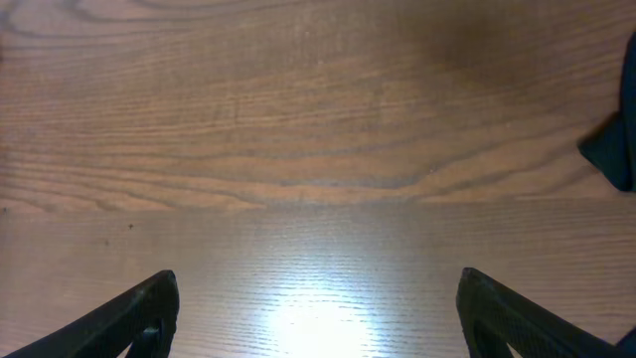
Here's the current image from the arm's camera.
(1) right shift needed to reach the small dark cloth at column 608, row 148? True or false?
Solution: True
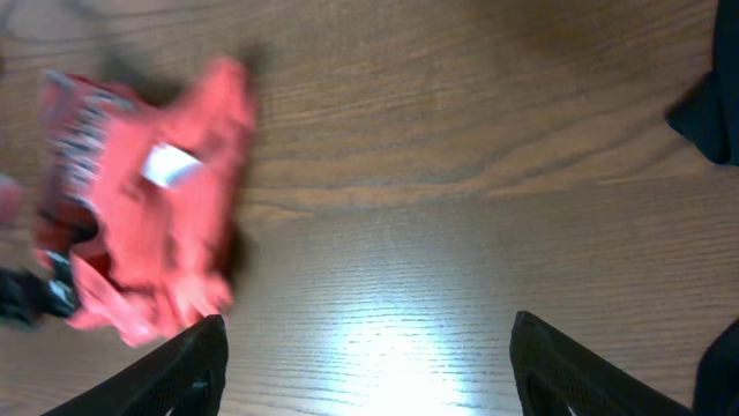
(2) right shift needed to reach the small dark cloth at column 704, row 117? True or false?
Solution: True
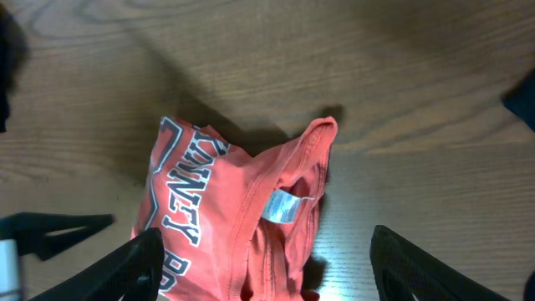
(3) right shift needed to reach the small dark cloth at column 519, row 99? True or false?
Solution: True
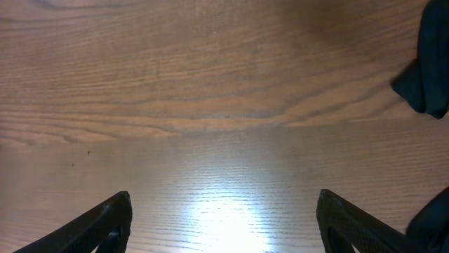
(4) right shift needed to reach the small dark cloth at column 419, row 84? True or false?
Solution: True
